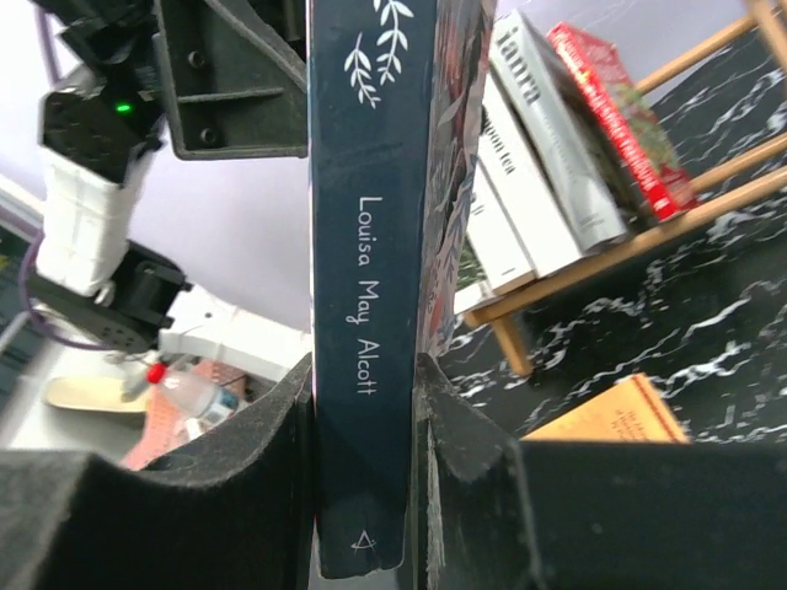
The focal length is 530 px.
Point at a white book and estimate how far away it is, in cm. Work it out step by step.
Pixel: (514, 175)
Edges: (493, 187), (538, 165)
Size in the image = √((538 - 493)² + (187 - 165)²) = 50 px
Physical size ≈ 4.4 cm
Depth = focal length · physical size / size in the image = 530 · 4.4 / 50 = 46.6 cm
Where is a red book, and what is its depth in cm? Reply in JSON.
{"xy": [612, 97], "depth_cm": 46.1}
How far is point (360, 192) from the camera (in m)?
0.098
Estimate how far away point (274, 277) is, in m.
0.860
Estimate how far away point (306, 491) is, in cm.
10.8
